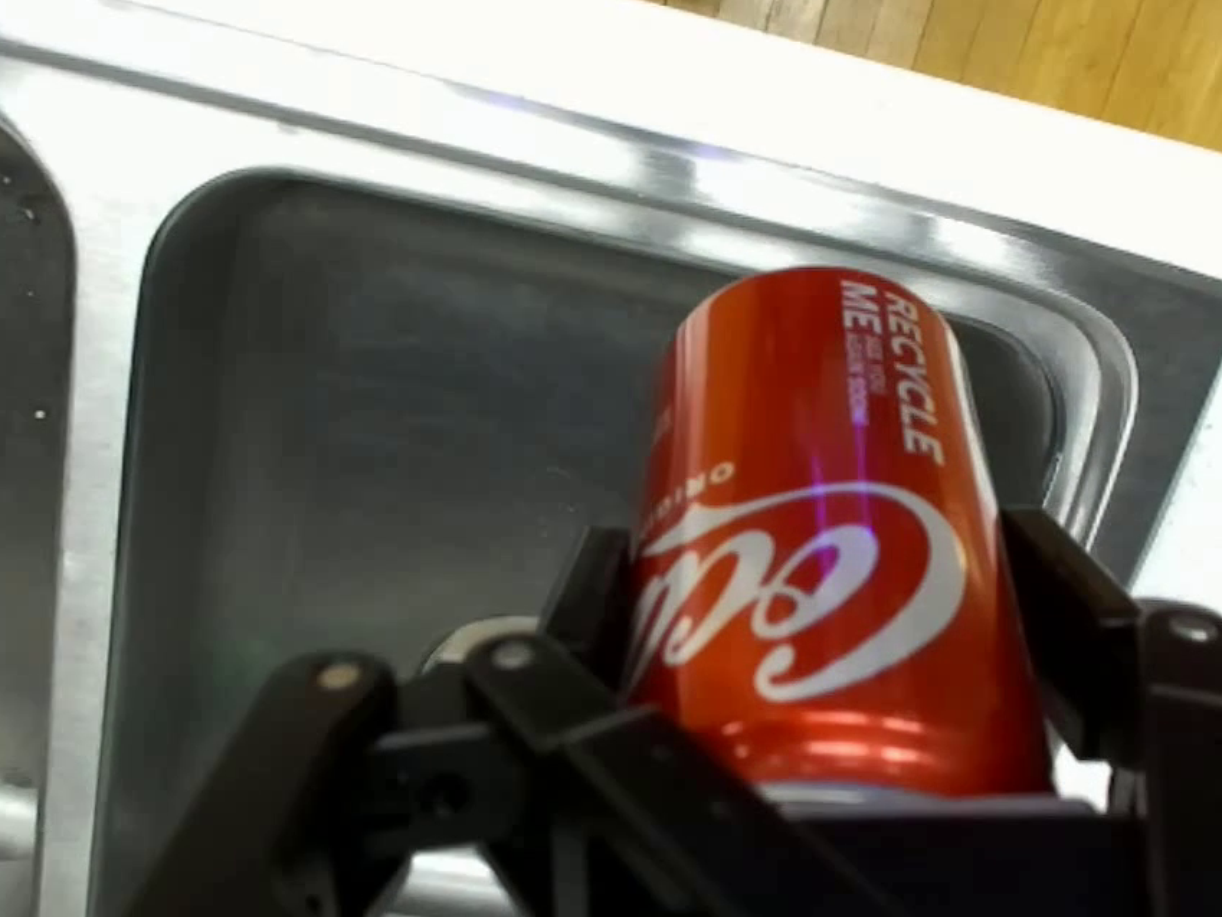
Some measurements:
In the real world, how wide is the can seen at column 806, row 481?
~5.1 cm
